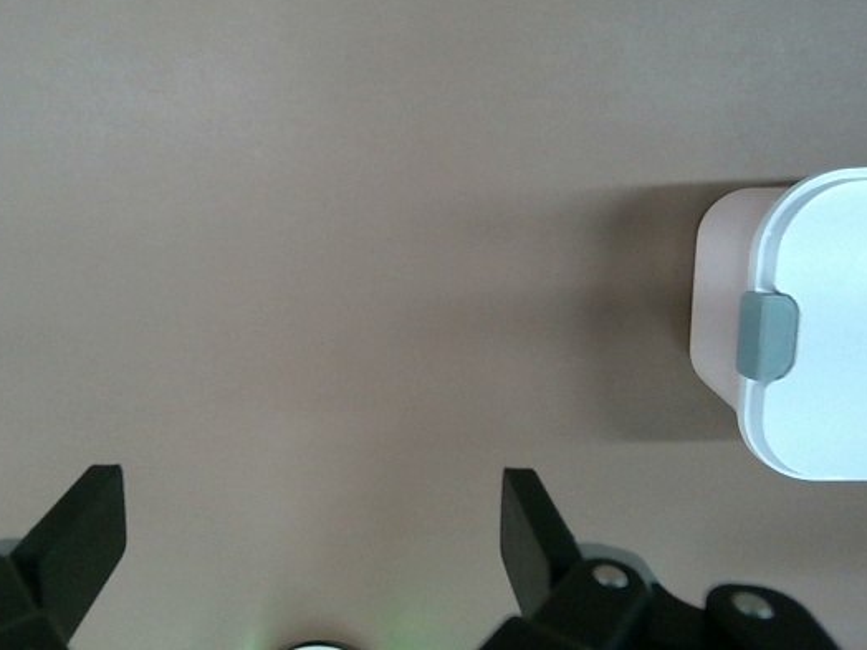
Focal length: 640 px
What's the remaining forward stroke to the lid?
11.6 inches
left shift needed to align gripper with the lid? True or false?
False
